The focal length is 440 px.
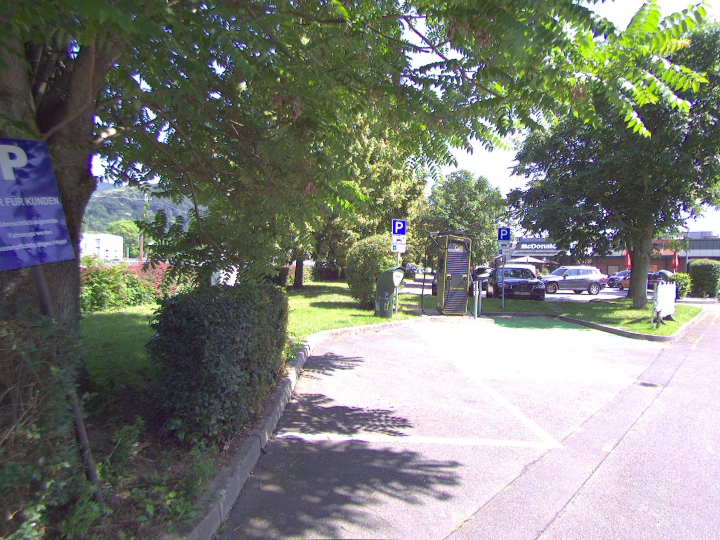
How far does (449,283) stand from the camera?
1288 cm

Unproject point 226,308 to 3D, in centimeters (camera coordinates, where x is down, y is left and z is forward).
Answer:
(27, 96, 313)

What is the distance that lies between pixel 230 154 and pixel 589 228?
45.5ft

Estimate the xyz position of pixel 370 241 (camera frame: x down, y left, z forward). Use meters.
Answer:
(-0.78, -0.30, 12.92)

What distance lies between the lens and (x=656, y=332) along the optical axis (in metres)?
10.5

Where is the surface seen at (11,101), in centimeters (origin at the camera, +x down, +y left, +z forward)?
(-104, 223, 278)

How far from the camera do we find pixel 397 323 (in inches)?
439

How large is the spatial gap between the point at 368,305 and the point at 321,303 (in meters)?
1.42

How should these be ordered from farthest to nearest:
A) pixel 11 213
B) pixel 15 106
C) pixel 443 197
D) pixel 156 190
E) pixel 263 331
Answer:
pixel 443 197 > pixel 156 190 > pixel 263 331 > pixel 15 106 > pixel 11 213

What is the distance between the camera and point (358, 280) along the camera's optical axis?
1302 cm

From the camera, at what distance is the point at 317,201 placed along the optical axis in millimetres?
4779

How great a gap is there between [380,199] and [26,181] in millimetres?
14647

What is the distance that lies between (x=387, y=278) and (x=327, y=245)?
5.54 meters

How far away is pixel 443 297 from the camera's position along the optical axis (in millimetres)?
12789

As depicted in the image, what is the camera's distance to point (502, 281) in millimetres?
17529

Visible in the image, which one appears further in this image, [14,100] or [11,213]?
[14,100]

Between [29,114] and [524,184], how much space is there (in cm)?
1821

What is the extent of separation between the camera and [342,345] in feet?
26.3

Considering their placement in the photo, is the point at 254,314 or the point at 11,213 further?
the point at 254,314

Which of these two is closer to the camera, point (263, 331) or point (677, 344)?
point (263, 331)

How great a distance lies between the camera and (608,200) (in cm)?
1431

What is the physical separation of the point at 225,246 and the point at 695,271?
27319 mm

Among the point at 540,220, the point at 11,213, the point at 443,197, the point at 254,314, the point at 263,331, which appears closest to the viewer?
the point at 11,213
